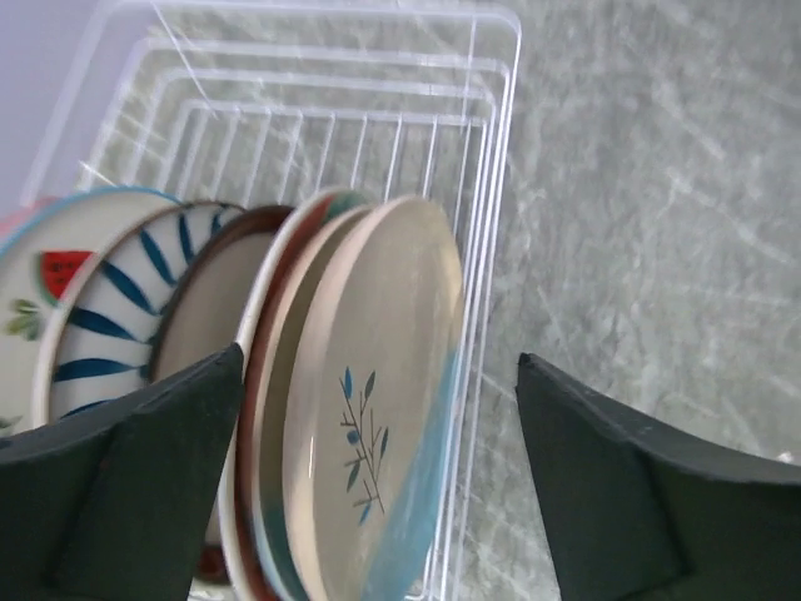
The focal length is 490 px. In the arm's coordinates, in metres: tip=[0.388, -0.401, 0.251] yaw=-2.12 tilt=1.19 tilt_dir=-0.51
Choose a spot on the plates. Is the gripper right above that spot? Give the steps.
Plates: at (364, 413)
Spot straight below the gripper: (408, 403)
Gap right in the picture: about -0.015 m
Gap up in the picture: about -0.009 m
Picture right, in the arm's axes = (cos(yaw), sin(yaw)) = (cos(-2.12), sin(-2.12)) = (-0.522, -0.853)
Picture up, in the arm's axes = (-sin(yaw), cos(yaw)) = (0.853, -0.522)
Move = gap right * picture right + gap up * picture up = -0.015 * (-0.522, -0.853) + (-0.009) * (0.853, -0.522) = (0.000, 0.017) m
New position = tip + move = (0.388, -0.401) + (0.000, 0.017) = (0.388, -0.384) m
Length of the move = sqrt(0.000^2 + 0.017^2) = 0.017 m
Lined up (within 0.02 m)? 0.017 < 0.02, so yes
